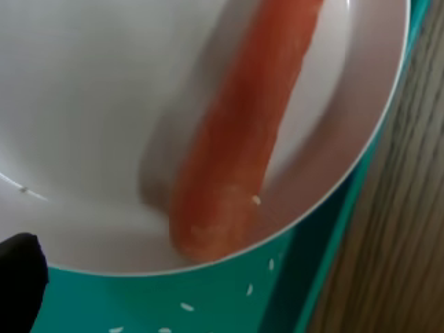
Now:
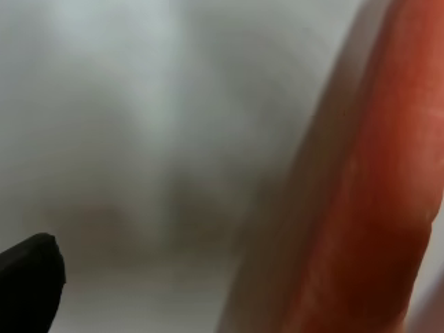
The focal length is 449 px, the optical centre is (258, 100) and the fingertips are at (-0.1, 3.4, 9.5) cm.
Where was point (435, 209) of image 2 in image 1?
[305, 43]
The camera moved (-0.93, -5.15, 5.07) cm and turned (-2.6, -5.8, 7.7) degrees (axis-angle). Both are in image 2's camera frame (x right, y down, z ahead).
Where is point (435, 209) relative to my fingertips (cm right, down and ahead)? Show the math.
Same point in image 1: (305, 43)
Lens distortion: small
With the camera's turn undone = (305, 43) rotated by (2.6, 5.8, -7.7) degrees = (342, 12)
Shift in y = 12 - 209 = -197 px
Pixels from centre = 12 - 100 = -88 px
Depth = (focal length × move down - pixels from centre × move ahead) / shift = (449 × (-5.15) - (-88) × 5.07) / (-197) = (-2312.35 - (-446.16)) / (-197) = -1866.19 / (-197) = 9.5 cm
Right of the camera = (x - centre x) × depth / focal length = (435 - 258) × 9.5 / 449 = 3.7 cm
Down from the camera = (y - centre y) × depth / focal length = (209 - 100) × 9.5 / 449 = 2.3 cm
From the fingertips = (right, down, depth) - fingertips = (3.7, 2.3, 9.5) - (-0.1, 3.4, 9.5) = (3.8, -1.1, 0.0) cm
Between the fingers? maybe
